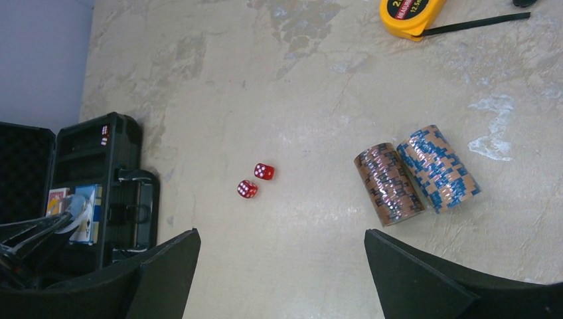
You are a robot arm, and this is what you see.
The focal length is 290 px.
Fingertips to the red die at pixel (247,189): how far? Reply in plain English.
Distance from the fingertips to the red die at pixel (247,189): 0.213 m.
